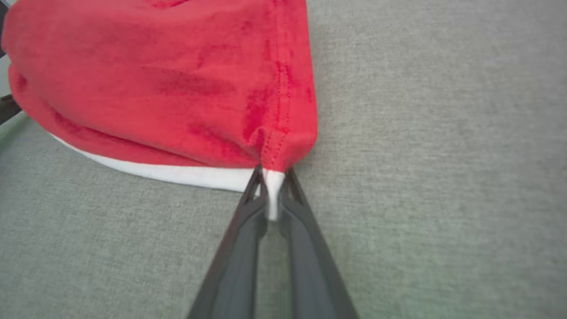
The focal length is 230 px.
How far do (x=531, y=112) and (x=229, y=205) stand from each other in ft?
0.466

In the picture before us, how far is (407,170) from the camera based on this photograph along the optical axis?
98 millimetres

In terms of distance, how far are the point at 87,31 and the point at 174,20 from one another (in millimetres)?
51

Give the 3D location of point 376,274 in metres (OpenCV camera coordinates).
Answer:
(0.033, 0.041, 0.083)

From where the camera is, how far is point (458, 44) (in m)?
0.129

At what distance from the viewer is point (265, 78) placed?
0.366 ft

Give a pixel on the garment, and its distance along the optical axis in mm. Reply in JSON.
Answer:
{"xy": [178, 85], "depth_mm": 115}

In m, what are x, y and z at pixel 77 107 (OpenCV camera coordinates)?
(-0.114, -0.029, 0.120)

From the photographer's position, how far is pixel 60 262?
11.0 cm

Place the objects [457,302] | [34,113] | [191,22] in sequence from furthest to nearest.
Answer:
[34,113] > [191,22] > [457,302]

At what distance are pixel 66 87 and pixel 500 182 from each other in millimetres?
215

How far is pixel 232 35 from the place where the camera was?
117mm

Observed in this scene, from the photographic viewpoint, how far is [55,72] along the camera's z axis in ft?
0.398

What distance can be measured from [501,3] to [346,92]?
131 mm

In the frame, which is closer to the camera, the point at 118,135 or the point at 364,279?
the point at 364,279

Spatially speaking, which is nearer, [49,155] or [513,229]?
[513,229]

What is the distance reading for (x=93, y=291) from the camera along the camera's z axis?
3.95 inches

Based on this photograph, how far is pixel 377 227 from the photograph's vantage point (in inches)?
3.53
